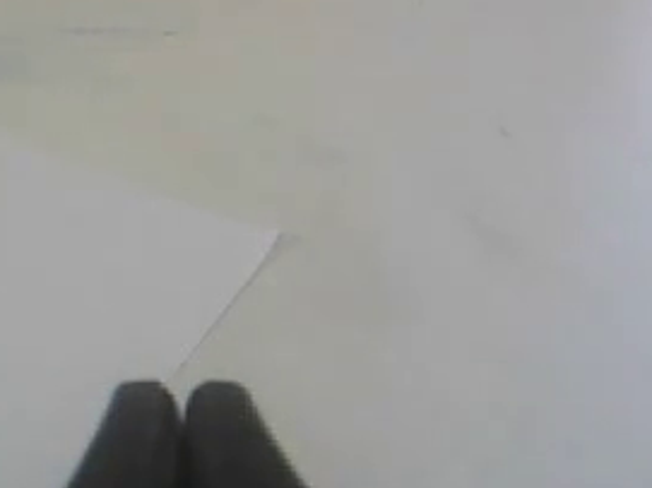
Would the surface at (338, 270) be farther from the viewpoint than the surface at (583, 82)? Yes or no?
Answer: No.
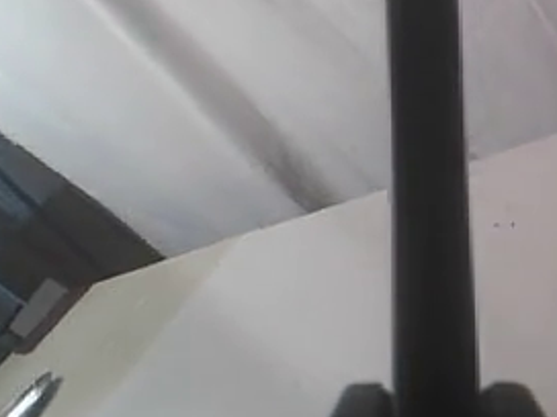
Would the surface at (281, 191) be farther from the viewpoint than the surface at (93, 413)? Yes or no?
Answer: Yes.
